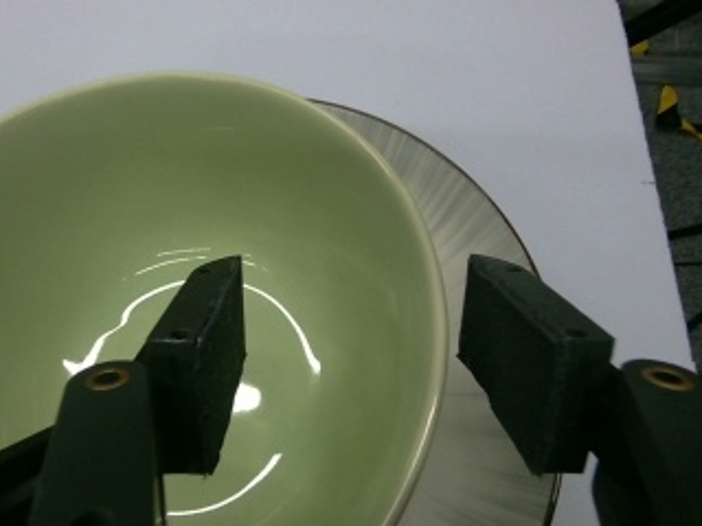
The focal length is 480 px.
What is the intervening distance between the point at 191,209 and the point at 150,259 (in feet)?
0.071

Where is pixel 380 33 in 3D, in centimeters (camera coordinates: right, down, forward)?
(1.4, -10.8, 22.5)

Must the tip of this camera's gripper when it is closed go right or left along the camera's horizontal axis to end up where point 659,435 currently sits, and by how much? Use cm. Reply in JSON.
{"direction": "right", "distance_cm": 3.6}

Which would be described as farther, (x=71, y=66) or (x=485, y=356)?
(x=71, y=66)

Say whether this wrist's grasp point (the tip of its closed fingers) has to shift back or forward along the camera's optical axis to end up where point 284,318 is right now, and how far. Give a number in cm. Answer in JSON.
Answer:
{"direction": "forward", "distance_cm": 2.8}

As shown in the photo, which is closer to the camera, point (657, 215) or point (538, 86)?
point (657, 215)

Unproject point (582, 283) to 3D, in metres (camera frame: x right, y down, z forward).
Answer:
(0.075, 0.007, 0.161)

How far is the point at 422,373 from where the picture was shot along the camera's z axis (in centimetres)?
8.7

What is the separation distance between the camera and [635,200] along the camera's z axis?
0.177 metres

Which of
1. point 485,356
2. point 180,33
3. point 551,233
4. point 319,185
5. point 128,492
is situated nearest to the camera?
point 128,492

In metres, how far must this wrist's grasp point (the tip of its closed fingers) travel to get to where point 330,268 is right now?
0.016

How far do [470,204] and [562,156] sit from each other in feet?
0.216

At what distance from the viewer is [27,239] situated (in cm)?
11.5

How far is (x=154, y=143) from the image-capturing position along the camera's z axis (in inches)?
4.63

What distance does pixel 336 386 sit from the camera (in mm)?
128

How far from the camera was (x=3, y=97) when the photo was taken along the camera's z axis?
21.2 cm

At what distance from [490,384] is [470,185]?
0.072 meters

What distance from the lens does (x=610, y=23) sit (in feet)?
0.734

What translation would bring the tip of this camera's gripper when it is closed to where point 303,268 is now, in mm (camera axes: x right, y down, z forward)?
(-13, -5, 22)

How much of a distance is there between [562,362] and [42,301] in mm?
126

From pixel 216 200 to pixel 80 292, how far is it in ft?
0.156

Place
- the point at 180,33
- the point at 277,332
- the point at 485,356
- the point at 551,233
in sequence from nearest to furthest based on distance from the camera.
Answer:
the point at 485,356
the point at 277,332
the point at 551,233
the point at 180,33

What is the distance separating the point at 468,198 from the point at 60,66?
208 mm

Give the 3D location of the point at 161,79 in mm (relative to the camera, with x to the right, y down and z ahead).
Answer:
(-44, -43, 107)

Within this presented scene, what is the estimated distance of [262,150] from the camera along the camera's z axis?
0.116m

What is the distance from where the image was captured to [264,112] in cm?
10.9
